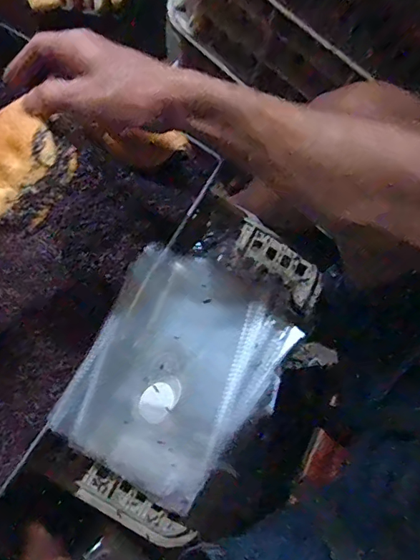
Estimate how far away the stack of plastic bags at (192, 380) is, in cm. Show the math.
Edge pixels: (243, 271), (128, 482)
True size: about 25.4 cm
Apparent size = sqrt((243 - 128)^2 + (482 - 271)^2) = 240 px
Focal length: about 460 px
Depth = focal length * true size / apparent size = 460 * 25.4 / 240 = 48.7 cm
